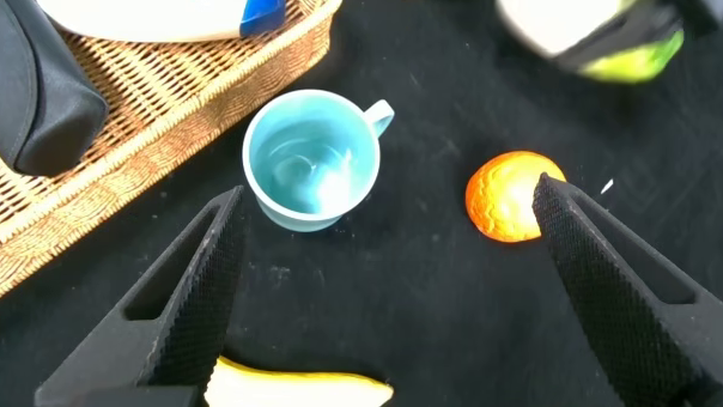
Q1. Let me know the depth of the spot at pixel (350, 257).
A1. Roughly 0.310 metres.

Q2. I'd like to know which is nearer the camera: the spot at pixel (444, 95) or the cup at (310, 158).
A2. The cup at (310, 158).

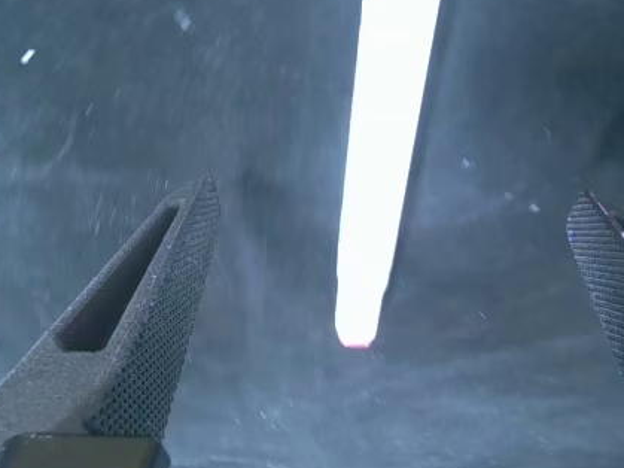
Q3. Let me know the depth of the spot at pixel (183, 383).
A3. Roughly 0.211 metres.

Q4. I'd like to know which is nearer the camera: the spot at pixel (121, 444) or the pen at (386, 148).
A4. The spot at pixel (121, 444).

